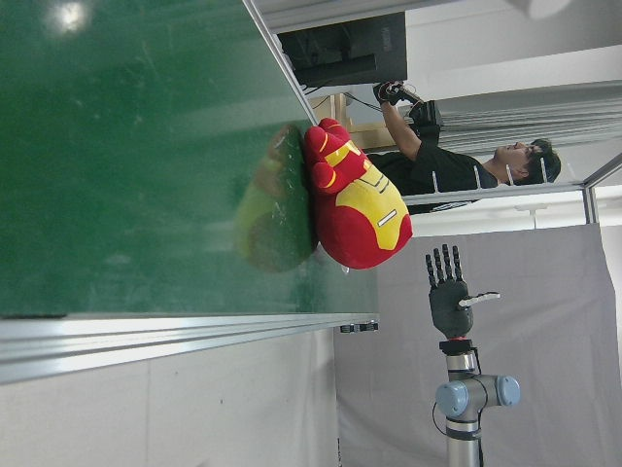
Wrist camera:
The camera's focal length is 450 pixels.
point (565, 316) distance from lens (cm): 154
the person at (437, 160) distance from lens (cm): 186
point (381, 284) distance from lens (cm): 172
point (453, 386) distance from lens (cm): 110
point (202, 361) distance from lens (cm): 69
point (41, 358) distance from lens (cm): 15
